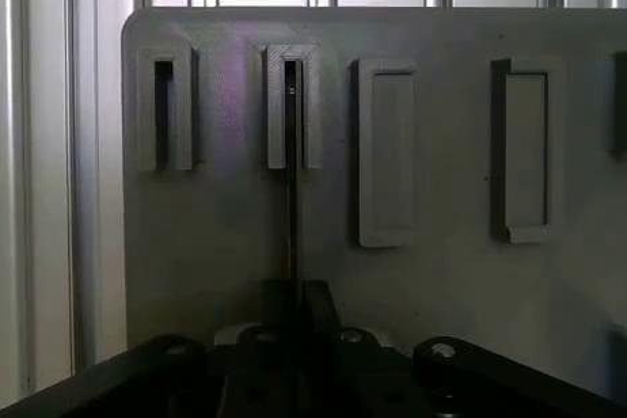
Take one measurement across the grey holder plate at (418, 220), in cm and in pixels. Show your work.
True span ≈ 11.0 cm
Opposite edges: (407, 10), (407, 345)
Apparent span = 345 - 10 = 335 px
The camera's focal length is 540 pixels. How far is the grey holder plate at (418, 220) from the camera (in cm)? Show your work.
Distance = focal length × true span / apparent span = 540 × 11.0 / 335 = 17.7 cm
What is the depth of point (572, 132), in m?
0.18
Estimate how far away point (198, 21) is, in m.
0.17
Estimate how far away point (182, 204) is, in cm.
17.1
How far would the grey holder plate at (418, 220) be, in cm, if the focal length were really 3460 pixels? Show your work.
Distance = focal length × true span / apparent span = 3460 × 11.0 / 335 = 113.6 cm
